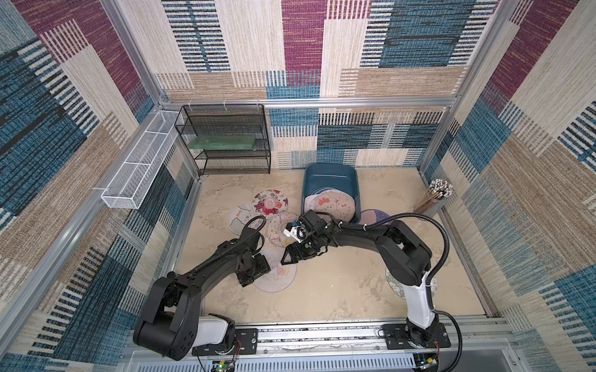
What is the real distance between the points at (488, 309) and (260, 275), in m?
0.830
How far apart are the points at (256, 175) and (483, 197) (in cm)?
97.5
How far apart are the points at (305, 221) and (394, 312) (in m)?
0.437
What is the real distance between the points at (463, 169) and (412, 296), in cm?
64.7
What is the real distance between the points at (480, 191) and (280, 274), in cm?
80.5
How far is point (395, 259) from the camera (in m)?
0.519
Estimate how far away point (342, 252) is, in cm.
94.3
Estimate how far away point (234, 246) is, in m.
0.657
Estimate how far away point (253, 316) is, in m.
0.803
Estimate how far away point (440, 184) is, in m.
0.911
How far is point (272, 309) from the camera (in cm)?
81.5
